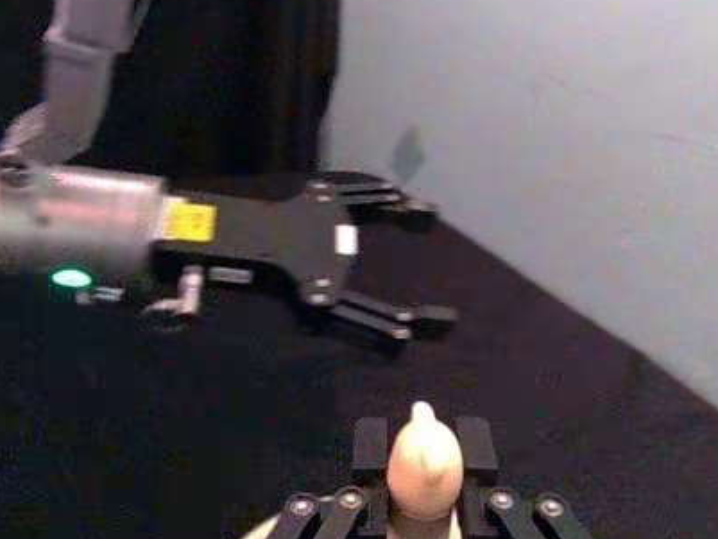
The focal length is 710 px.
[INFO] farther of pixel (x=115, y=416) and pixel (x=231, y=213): pixel (x=115, y=416)
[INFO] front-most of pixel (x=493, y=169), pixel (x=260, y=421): pixel (x=260, y=421)
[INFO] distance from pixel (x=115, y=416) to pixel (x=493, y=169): 42 cm
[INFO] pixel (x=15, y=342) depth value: 50 cm
